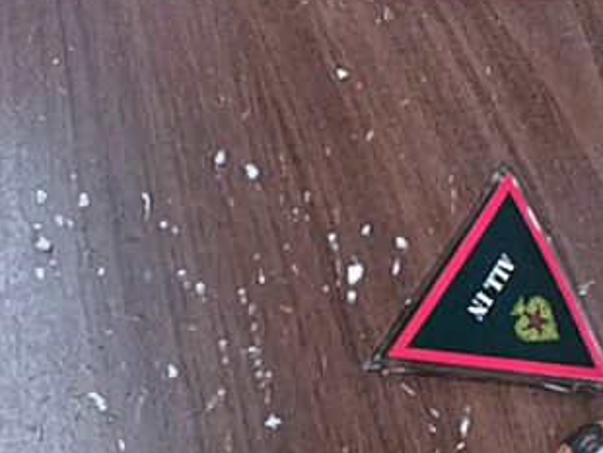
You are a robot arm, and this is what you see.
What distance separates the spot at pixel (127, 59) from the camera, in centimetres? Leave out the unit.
19.6

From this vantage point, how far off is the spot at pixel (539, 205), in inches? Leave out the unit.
7.2

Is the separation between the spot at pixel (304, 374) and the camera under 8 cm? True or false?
False

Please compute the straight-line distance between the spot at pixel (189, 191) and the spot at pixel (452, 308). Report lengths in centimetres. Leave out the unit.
7.7

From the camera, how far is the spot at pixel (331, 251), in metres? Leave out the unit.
0.177

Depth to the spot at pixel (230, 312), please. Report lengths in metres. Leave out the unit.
0.171

